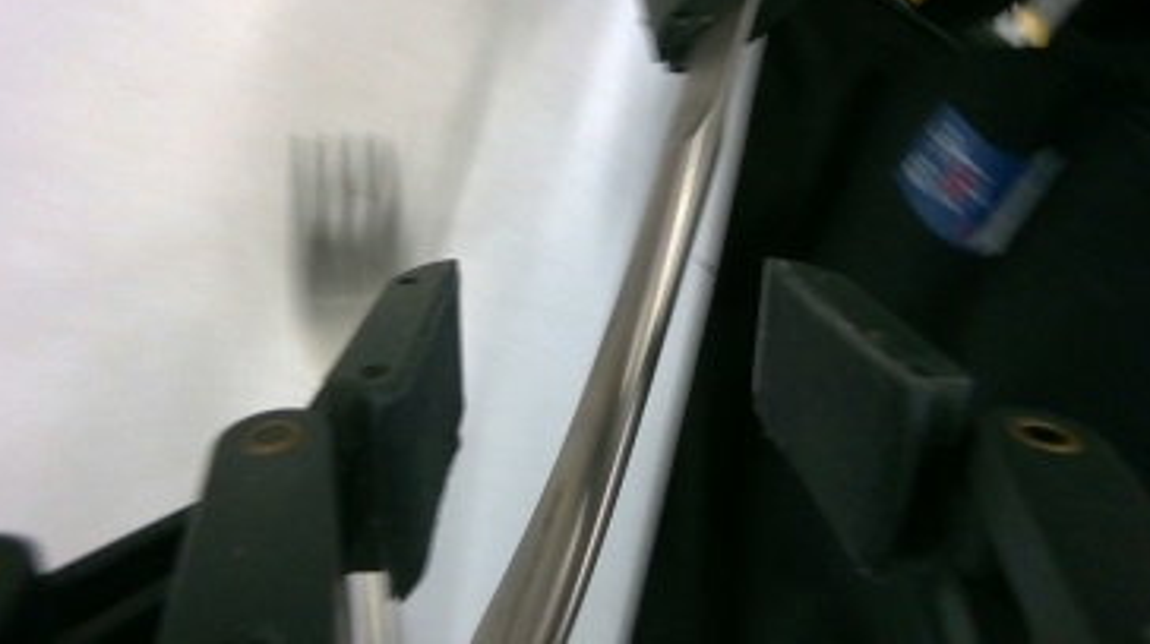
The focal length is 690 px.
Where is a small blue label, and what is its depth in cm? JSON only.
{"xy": [958, 178], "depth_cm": 25.5}
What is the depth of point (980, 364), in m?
0.23
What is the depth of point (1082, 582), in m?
0.05
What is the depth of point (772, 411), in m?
0.10
